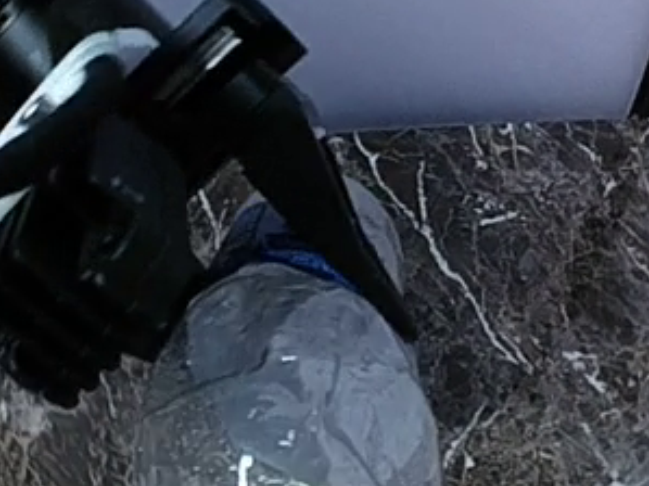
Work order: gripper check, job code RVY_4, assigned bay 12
Q: What distance is the point at <283, 315> from the camera at? Reply in plain English.
A: Roughly 15.0 cm.
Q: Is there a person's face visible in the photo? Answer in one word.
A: No
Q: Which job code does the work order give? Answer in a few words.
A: RVY_4
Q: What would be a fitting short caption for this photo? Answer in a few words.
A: Black gripper at a clear plastic bottle
Q: How far apart, point to point, are the point at <283, 315> and the blue label at <287, 252>? Reply in plain English.
A: My estimate is 3.1 cm.
Q: Report the depth value at the point at <602, 395>. Reply in plain English.
A: I'd estimate 51.8 cm.
Q: What depth would a depth sensor at the camera report for the point at <513, 415>? Reply in plain English.
A: 50.3 cm or so.
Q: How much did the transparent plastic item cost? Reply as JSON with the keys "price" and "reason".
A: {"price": null, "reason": "The photo doesn't show what it cost."}
